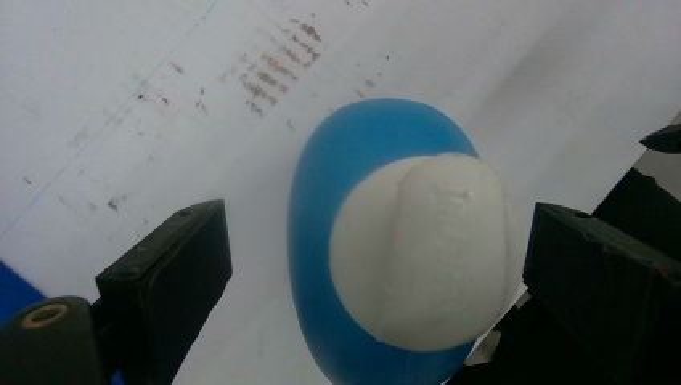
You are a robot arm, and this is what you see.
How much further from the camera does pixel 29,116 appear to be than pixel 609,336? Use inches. 6.5 inches
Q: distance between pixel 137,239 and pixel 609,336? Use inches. 10.0 inches
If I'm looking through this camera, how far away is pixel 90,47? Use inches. 9.2 inches
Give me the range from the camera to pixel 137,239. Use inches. 9.3 inches
